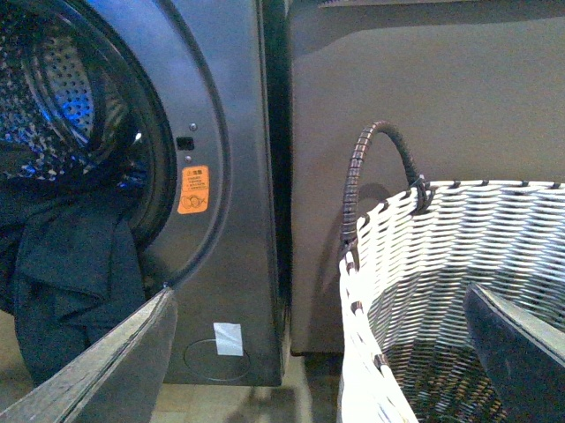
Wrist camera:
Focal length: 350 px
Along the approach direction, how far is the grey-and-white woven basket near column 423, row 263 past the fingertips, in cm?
26.0cm

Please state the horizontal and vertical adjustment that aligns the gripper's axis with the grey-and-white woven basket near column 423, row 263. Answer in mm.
160mm right and 191mm down

